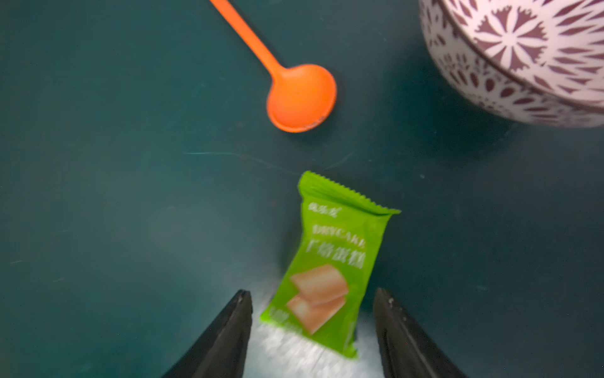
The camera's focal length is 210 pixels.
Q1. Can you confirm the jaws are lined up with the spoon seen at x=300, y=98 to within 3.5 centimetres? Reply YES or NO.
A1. NO.

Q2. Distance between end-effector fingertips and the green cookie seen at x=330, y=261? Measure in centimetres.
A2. 2.2 centimetres.

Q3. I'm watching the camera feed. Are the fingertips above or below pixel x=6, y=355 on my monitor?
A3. Above.

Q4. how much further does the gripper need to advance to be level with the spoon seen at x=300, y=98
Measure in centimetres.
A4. 7.4 centimetres.

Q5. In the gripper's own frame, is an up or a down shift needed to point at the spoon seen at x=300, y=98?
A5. Up.

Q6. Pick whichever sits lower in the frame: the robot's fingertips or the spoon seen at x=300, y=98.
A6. The robot's fingertips.

